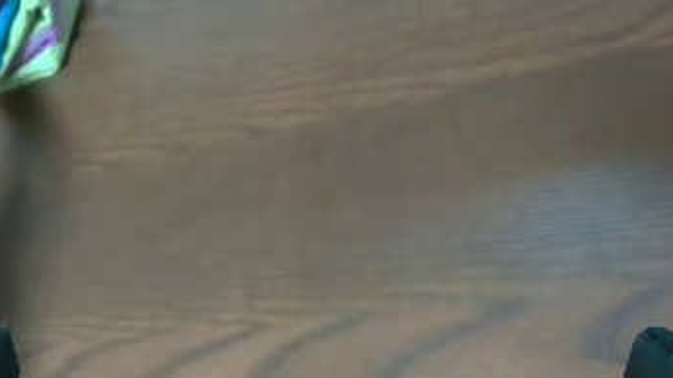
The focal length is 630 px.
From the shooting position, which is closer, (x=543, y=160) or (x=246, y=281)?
(x=543, y=160)

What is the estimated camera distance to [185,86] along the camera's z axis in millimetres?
661

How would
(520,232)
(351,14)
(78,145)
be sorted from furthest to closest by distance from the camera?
(78,145)
(351,14)
(520,232)

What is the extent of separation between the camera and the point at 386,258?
479 millimetres

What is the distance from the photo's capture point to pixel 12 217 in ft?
2.236

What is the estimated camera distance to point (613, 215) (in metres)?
0.425

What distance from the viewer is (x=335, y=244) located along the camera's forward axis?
502mm

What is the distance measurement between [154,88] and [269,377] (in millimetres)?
354

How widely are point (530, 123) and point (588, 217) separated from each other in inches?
3.39

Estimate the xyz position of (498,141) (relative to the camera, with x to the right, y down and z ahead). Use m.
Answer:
(0.123, -0.037, 0.483)

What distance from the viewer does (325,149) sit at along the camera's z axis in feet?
1.798

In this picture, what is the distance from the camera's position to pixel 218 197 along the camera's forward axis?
1.877 ft

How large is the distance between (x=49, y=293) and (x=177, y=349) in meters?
0.176

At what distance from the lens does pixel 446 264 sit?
0.458 meters

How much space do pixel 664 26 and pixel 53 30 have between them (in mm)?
665

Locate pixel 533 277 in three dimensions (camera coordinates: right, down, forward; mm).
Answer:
(131, 58, 429)

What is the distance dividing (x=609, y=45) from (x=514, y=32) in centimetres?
7.6

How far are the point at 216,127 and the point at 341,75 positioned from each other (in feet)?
0.441

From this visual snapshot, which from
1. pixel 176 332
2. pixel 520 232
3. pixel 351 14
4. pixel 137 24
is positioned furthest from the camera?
pixel 137 24

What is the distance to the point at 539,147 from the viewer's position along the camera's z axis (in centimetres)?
46.8

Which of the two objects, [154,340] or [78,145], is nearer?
[154,340]

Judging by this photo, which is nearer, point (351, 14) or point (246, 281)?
point (246, 281)

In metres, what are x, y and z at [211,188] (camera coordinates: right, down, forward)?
(-0.116, -0.001, 0.582)
